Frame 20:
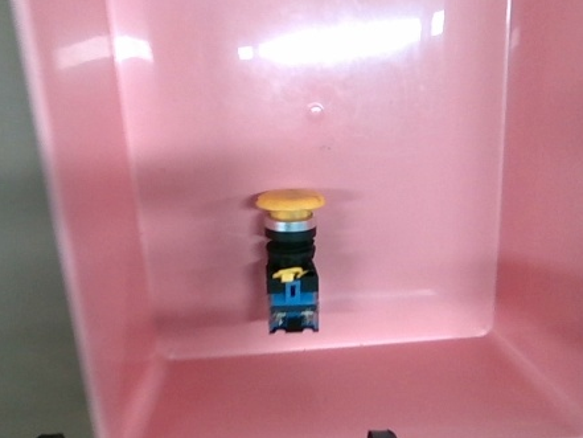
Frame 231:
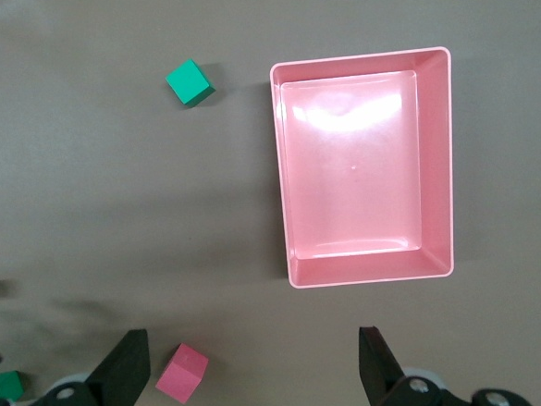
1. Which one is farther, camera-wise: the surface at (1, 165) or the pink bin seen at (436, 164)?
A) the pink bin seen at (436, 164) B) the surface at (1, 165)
B)
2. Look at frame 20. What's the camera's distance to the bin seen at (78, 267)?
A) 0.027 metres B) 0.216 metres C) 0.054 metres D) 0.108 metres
B)
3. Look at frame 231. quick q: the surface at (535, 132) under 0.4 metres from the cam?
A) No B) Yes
A)
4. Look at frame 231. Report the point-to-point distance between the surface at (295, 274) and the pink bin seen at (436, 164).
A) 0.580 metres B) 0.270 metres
B)
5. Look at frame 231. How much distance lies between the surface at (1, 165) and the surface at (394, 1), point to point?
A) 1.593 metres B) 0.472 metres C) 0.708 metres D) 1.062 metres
C)
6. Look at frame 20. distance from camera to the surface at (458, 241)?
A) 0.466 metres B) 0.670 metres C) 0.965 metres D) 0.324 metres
D)
